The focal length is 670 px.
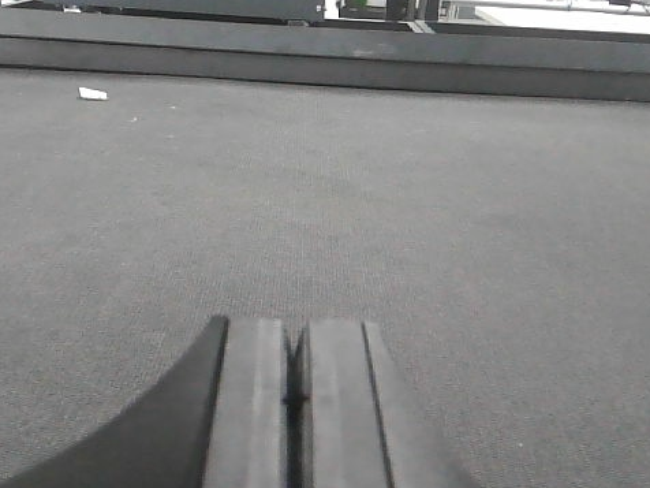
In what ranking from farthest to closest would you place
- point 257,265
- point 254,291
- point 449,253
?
1. point 449,253
2. point 257,265
3. point 254,291

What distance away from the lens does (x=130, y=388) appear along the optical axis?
0.32 metres

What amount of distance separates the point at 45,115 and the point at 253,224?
35.8cm

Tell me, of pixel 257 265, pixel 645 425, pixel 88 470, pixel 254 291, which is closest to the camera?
pixel 88 470

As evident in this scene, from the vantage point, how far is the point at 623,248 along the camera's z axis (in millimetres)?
521

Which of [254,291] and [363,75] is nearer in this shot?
[254,291]

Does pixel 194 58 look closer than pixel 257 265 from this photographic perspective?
No

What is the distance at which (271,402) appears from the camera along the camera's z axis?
9.3 cm

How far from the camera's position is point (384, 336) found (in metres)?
0.38

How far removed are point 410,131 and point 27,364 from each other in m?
0.54

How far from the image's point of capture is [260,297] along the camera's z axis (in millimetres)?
410

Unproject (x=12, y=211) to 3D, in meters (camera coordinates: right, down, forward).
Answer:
(-0.233, -0.024, 0.490)

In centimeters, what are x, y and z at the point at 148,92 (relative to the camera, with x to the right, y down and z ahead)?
(-22.5, -19.3, 84.1)

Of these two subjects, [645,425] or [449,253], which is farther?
[449,253]

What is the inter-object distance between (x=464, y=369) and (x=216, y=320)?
0.27 m

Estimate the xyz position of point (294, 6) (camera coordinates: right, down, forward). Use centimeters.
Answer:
(-7.1, -54.8, 153.8)

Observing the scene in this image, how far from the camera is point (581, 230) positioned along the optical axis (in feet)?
1.79

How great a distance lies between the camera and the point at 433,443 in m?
0.09

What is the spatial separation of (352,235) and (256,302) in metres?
0.12

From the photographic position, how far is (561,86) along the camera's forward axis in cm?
95.6

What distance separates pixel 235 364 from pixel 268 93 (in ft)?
2.69

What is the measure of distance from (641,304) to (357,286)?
0.585ft

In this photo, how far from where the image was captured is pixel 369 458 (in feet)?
0.27
